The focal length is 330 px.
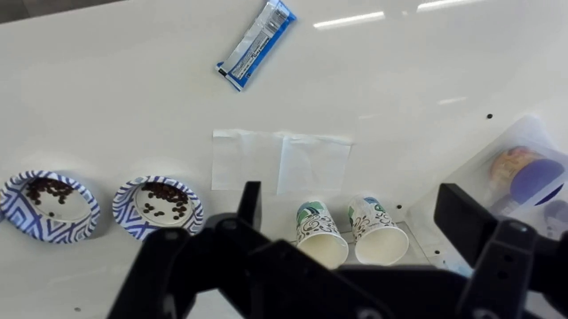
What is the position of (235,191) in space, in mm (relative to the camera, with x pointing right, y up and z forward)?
(-91, -55, 590)

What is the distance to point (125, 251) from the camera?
0.640 metres

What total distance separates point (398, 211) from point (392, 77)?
0.272 m

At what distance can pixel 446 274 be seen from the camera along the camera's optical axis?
0.309 ft

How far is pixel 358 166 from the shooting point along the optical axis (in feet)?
1.918

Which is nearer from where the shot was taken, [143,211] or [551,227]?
[143,211]

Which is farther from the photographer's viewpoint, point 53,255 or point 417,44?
point 53,255

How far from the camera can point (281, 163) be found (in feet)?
1.865

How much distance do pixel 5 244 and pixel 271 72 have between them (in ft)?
1.949

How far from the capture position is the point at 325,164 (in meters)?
0.575

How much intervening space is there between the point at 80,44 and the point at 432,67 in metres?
0.518

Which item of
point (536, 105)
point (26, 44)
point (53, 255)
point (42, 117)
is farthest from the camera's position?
point (53, 255)

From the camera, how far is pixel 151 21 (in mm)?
446

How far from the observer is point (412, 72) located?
51.0 centimetres

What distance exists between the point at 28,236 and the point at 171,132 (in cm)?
35.7

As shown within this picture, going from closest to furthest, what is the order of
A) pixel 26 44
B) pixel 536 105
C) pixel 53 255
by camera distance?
pixel 26 44
pixel 536 105
pixel 53 255

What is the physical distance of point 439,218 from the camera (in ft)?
0.512

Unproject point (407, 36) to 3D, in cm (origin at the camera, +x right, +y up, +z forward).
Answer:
(18.0, 18.5, 48.3)

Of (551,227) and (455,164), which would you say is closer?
(455,164)

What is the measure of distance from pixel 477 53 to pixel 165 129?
0.501 metres

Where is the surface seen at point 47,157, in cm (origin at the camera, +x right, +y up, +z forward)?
(-38.7, 0.5, 53.1)

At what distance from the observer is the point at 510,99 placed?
1.781 ft

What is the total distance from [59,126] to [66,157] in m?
0.055
